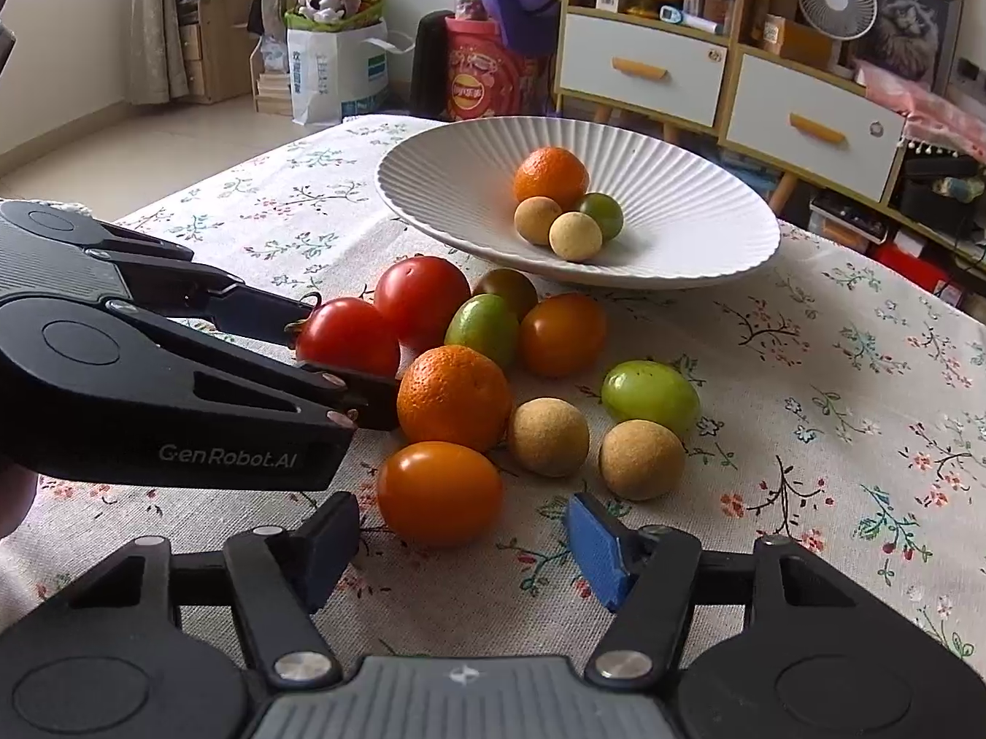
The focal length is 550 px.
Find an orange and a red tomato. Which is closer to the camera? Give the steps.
Orange: at (452, 397), depth ~ 15.9 cm
Red tomato: at (347, 335), depth ~ 17.9 cm
Compare the depths: 15.9 < 17.9
Answer: orange
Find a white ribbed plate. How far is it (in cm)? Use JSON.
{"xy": [695, 226], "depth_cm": 26.0}
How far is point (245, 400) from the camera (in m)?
0.109
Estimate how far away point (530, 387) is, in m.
0.198
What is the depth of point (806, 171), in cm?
85.6
